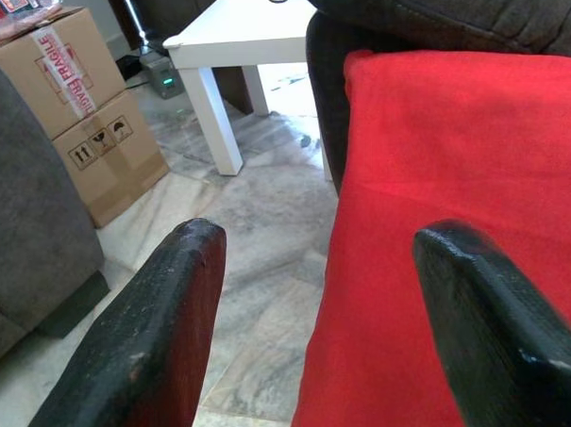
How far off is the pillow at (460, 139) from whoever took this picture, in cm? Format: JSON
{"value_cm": 24.8}
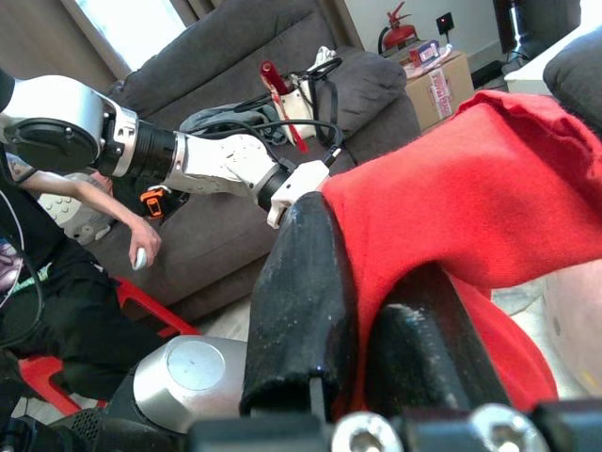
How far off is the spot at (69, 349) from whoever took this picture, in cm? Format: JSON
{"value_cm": 86.9}
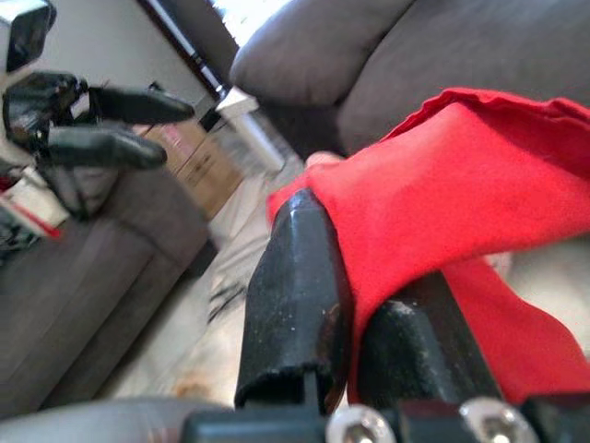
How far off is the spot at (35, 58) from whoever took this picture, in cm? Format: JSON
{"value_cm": 24.9}
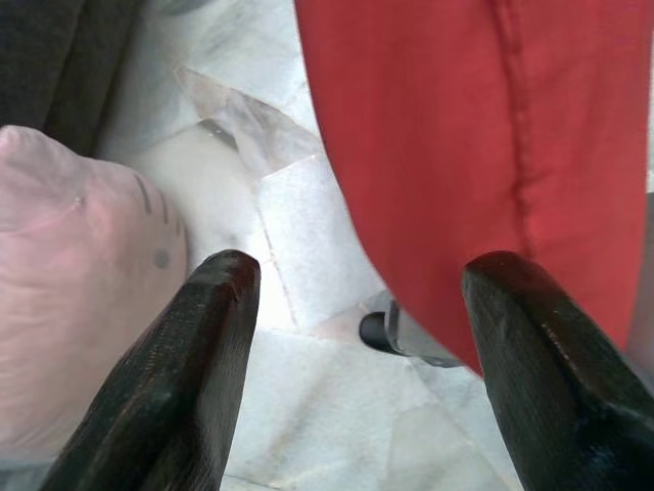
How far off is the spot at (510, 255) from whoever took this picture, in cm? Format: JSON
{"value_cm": 9.3}
